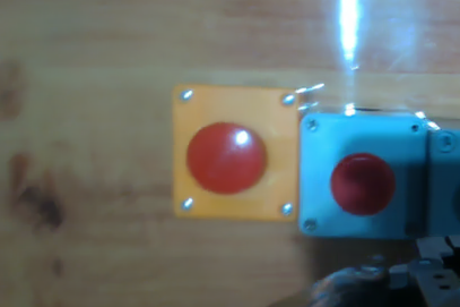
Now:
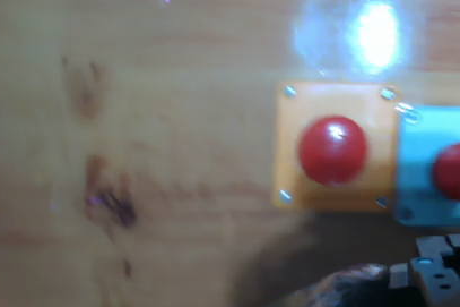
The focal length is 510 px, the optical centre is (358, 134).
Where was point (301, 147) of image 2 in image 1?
[193, 156]
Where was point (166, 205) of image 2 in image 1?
[90, 205]
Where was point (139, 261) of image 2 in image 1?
[66, 259]
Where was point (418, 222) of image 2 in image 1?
[320, 233]
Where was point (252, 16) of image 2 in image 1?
[169, 15]
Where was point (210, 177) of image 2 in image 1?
[133, 178]
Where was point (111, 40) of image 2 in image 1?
[29, 40]
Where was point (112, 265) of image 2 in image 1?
[41, 263]
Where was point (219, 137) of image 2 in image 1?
[140, 138]
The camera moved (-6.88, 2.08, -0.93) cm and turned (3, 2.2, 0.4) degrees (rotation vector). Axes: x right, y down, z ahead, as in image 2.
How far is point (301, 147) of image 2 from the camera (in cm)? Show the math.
In image 1: (193, 156)
Lens distortion: small
Corrected for the turn = (193, 156) rotated by (-3, -2.2, -0.4) degrees = (171, 185)
Parallax in x = 171 - 301 = -130 px
Pixels from centre = 171 - 358 = -187 px
Depth = (focal length × move right - pixels from centre × move ahead) / parallax = (510 × (-6.88) - (-187) × (-0.93)) / (-130) = (-3508.8 - 173.91) / (-130) = -3682.71 / (-130) = 28.3 cm
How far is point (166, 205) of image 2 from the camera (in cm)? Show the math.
In image 1: (90, 205)
Lens distortion: small
Corrected for the turn = (90, 205) rotated by (-3, -2.2, -0.4) degrees = (63, 236)
Parallax in x = 63 - 166 = -103 px
Pixels from centre = 63 - 358 = -295 px
Depth = (focal length × move right - pixels from centre × move ahead) / parallax = (510 × (-6.88) - (-295) × (-0.93)) / (-103) = (-3508.8 - 274.35) / (-103) = -3783.15 / (-103) = 36.7 cm
